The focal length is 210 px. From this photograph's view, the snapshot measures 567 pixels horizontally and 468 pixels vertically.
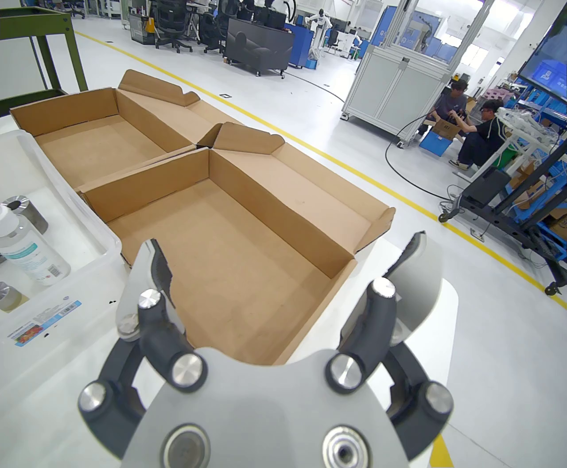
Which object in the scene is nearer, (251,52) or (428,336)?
(428,336)

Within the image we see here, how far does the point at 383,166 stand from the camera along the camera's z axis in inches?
82.54

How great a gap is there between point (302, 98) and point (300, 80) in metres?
1.038

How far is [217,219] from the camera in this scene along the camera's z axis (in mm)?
374

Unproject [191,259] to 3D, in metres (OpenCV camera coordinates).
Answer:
(-0.128, 0.051, 0.314)

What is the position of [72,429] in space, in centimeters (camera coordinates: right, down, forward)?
(-19.7, 19.8, 17.5)

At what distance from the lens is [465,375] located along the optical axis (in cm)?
85.6

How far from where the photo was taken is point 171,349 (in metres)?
0.067

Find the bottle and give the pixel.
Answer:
[26,252]

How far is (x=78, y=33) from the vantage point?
9.803 ft

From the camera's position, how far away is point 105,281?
0.700 ft

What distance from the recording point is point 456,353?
921 mm

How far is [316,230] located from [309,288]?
9.1cm

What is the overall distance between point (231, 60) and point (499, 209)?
4.156 metres

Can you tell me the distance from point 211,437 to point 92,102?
0.670 metres

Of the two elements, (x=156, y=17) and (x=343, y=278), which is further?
(x=156, y=17)

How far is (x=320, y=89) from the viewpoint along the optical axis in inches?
143.17

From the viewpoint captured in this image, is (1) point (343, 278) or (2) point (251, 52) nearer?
(1) point (343, 278)
